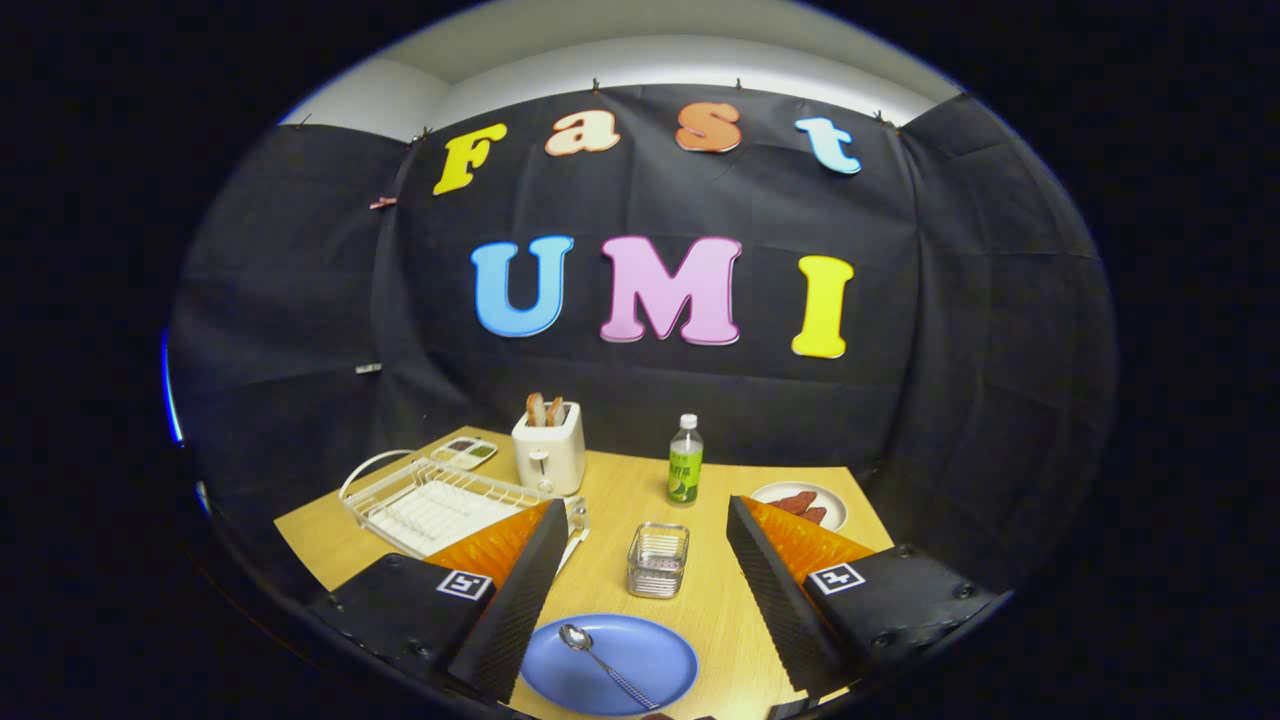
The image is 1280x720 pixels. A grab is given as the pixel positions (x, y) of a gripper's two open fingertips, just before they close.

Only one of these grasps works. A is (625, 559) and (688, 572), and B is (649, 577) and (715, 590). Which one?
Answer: A

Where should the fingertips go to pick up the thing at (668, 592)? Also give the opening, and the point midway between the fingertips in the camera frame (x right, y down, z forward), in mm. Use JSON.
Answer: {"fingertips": [[624, 564], [690, 566]], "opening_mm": 88, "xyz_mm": [12, 293, 364]}

